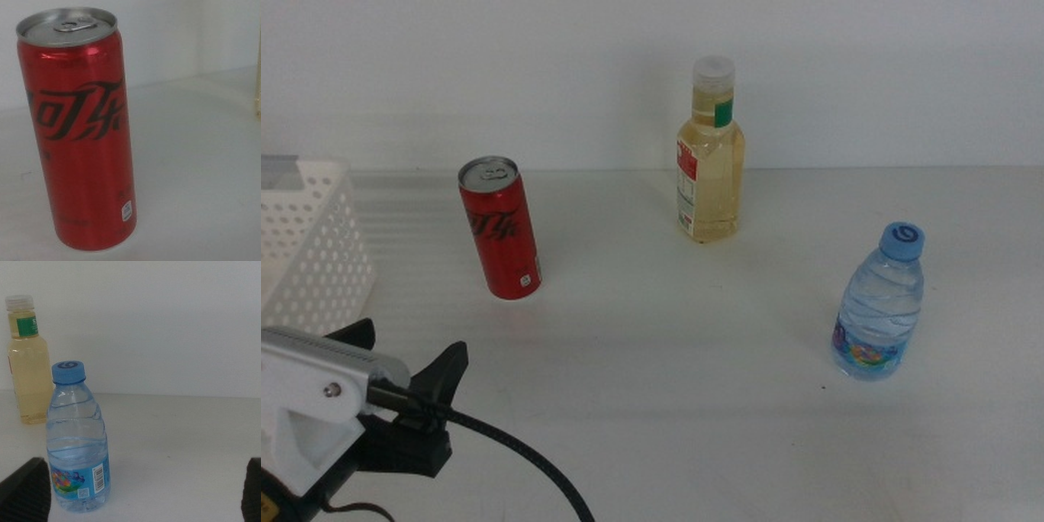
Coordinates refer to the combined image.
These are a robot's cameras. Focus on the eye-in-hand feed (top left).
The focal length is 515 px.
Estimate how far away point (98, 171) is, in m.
0.30
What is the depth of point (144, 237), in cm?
35.8
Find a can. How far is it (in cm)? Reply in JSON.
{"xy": [80, 129], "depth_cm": 27.8}
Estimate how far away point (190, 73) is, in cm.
55.8
